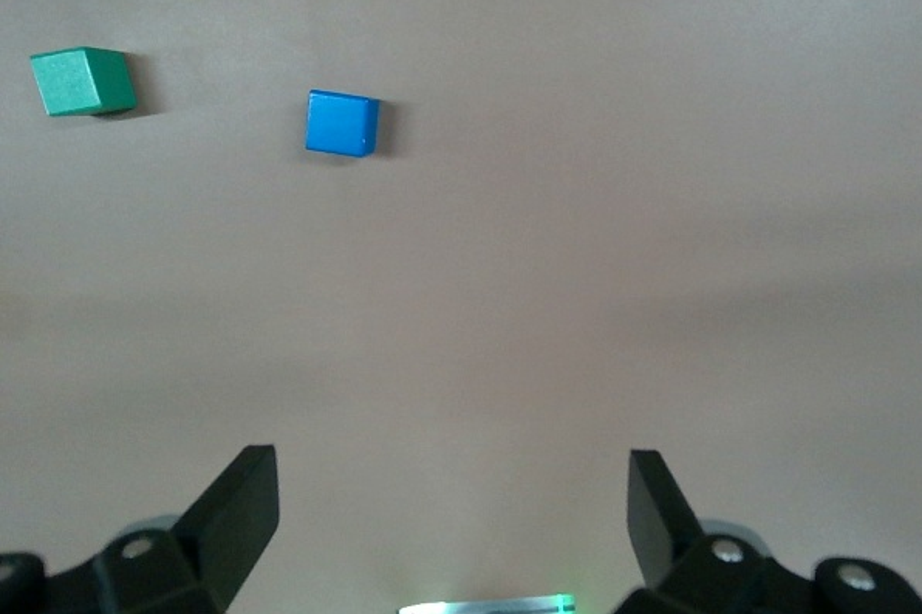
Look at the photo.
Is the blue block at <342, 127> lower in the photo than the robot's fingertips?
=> No.
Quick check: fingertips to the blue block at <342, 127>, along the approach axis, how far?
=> 14 inches.
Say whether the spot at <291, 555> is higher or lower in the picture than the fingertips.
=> Lower.
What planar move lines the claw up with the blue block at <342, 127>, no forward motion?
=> 5 inches to the left, 5 inches up.
